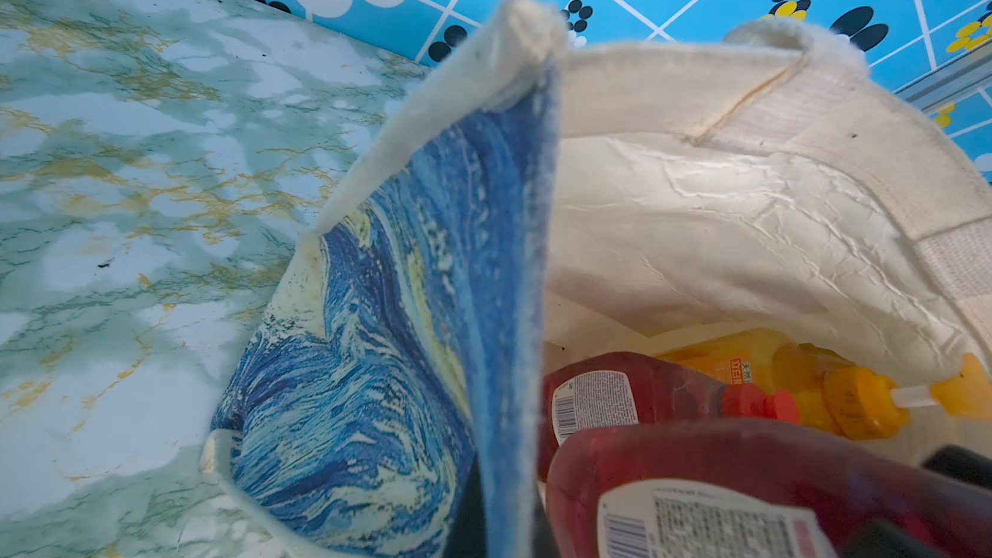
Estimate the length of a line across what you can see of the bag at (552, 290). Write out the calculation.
Actual size ≈ 36.4 cm
Edges: (209, 436), (937, 127)
Size in pixels = √((937 − 209)² + (436 − 127)²) = 791 px
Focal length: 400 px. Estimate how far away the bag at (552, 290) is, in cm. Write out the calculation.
Depth = focal length × actual size / size in pixels = 400 × 36.4 / 791 = 18.4 cm
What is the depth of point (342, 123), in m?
0.367
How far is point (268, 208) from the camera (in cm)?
30.4
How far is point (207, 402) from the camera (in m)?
0.244
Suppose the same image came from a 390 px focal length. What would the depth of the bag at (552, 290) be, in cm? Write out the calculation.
Depth = focal length × actual size / size in pixels = 390 × 36.4 / 791 = 17.9 cm
